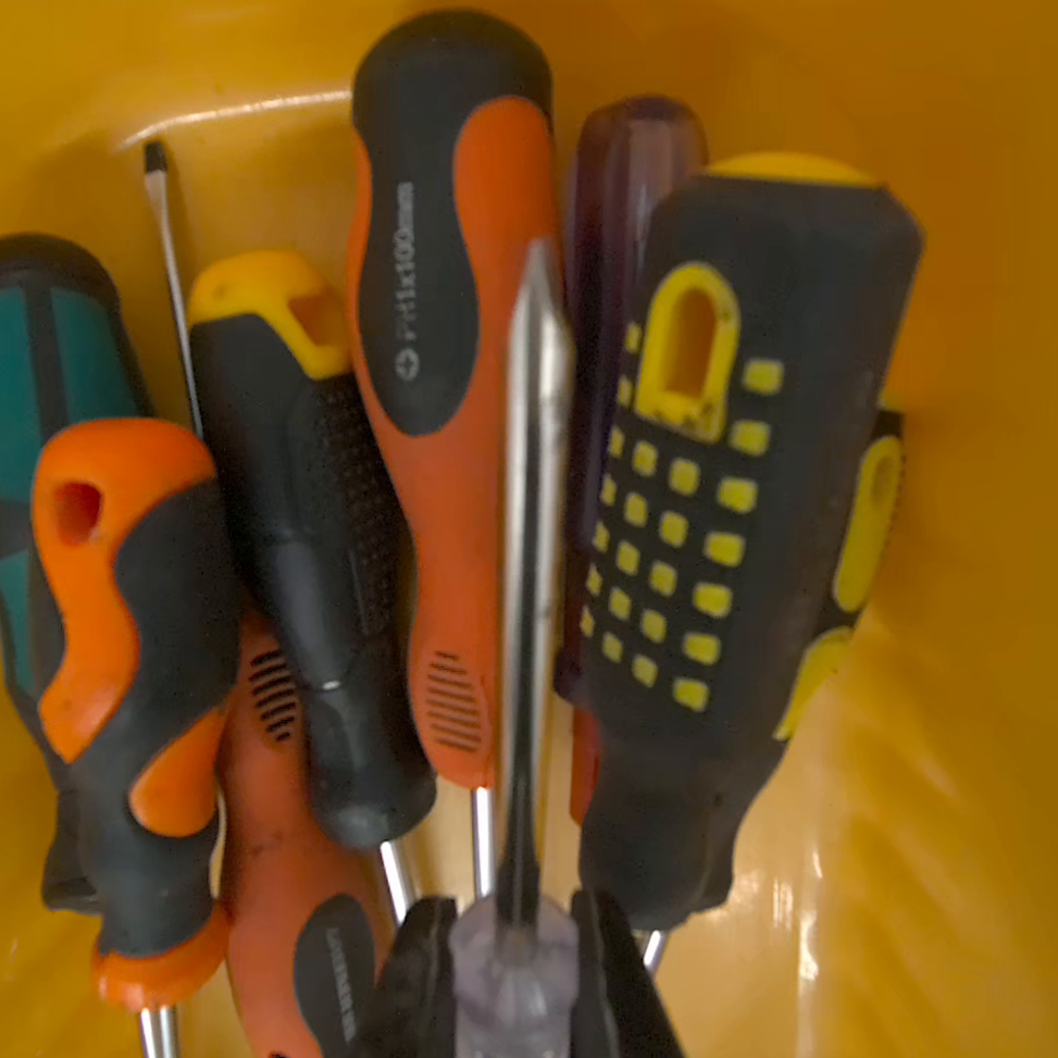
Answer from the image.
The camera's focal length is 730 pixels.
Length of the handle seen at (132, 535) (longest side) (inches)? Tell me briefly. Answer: It's about 3.3 inches long.
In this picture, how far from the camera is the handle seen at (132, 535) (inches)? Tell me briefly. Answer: It's roughly 3.8 inches from the lens.
